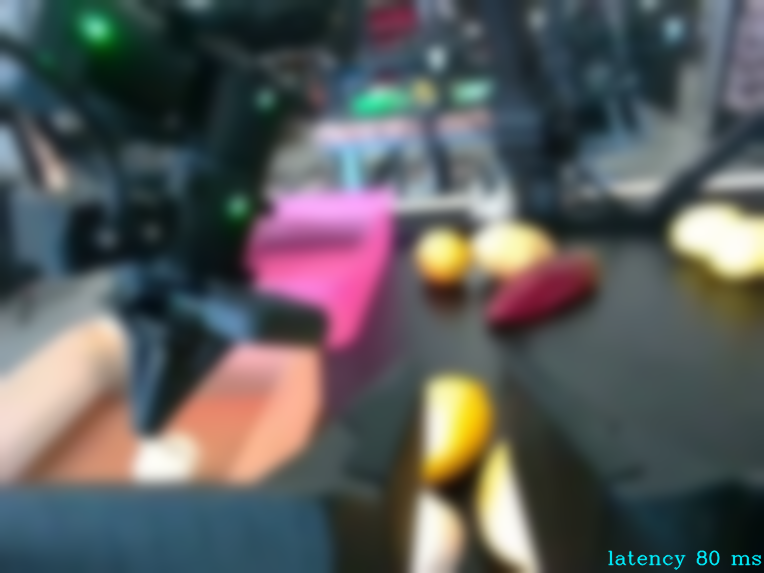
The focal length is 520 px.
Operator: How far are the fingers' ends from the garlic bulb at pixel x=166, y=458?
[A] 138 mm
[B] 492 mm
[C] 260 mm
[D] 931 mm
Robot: C
